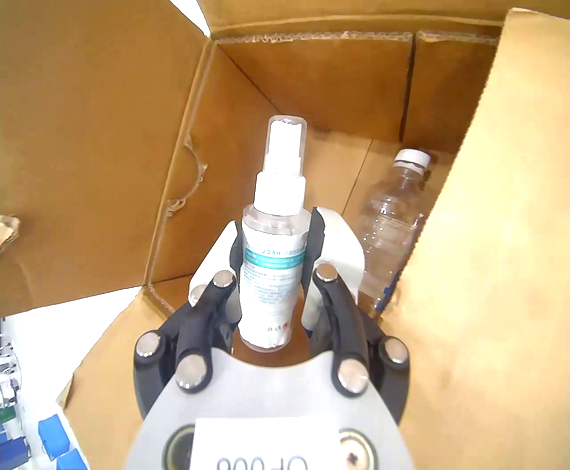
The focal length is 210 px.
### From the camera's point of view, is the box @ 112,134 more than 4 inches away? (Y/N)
Y.

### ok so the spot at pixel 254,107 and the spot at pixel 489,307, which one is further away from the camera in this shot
The spot at pixel 254,107 is more distant.

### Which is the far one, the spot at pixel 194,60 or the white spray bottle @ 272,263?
The more distant is the spot at pixel 194,60.

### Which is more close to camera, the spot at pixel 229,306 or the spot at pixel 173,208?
That would be the spot at pixel 229,306.

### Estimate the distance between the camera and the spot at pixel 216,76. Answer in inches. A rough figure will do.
About 7 inches.

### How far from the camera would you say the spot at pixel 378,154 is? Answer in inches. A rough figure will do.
I'd say 10 inches.

